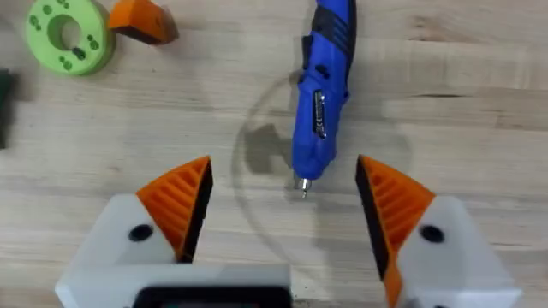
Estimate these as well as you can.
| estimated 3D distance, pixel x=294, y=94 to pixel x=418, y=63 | 14cm. |
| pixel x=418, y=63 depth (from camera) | 35cm. |
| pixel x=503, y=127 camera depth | 35cm. |
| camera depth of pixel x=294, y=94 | 36cm. |
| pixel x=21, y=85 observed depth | 37cm. |
